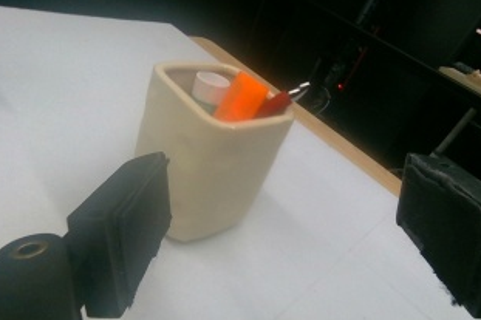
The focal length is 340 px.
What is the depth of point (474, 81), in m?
1.122
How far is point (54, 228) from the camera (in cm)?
22.0
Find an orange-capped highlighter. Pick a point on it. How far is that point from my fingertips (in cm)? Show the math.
Where the fingertips would meet: at (284, 183), depth ≈ 11.2 cm
Orange-capped highlighter: at (238, 105), depth ≈ 22.2 cm
Forward = object depth − fingertip depth = 22.2 − 11.2 = 11.0 cm
Right of the fingertips ≈ -2.1 cm
Down from the fingertips ≈ -4.5 cm
Distance = √(forward² + right² + down²) = √(11.0² + (-2.1)² + (-4.5)²) = 12.1 cm
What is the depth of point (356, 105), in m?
1.918
